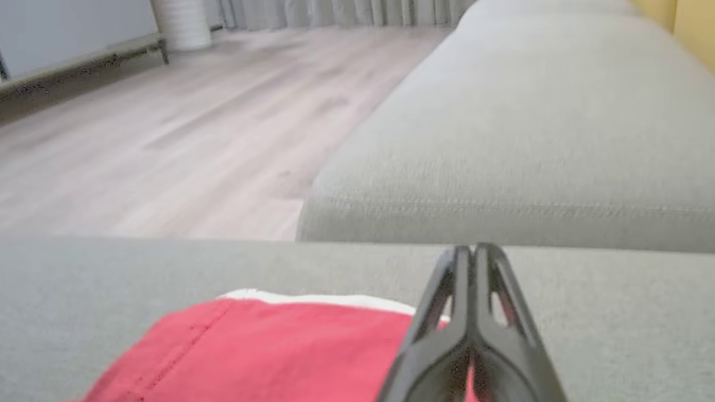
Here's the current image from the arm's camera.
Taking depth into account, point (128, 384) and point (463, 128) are 18.7 inches apart.
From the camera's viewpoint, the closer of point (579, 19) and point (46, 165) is point (579, 19).
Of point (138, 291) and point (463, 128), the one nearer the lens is point (138, 291).
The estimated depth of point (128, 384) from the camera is 7.9 inches.
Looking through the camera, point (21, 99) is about 105.5 inches away.
